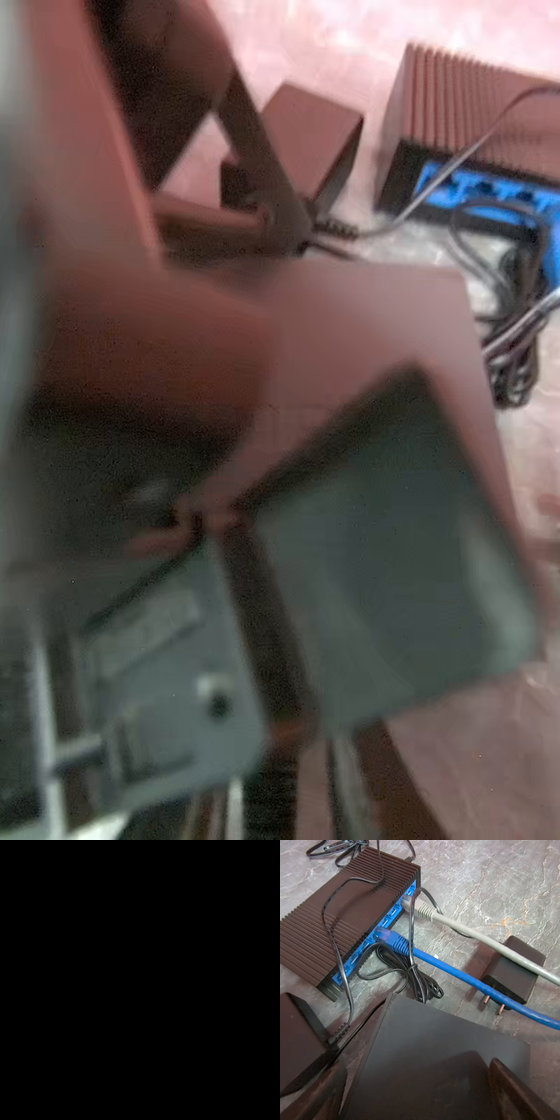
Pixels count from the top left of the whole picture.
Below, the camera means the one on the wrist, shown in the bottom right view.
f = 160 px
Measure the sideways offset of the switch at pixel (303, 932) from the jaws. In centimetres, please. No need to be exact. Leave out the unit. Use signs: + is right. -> -9
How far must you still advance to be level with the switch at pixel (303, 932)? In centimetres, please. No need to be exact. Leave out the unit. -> 6
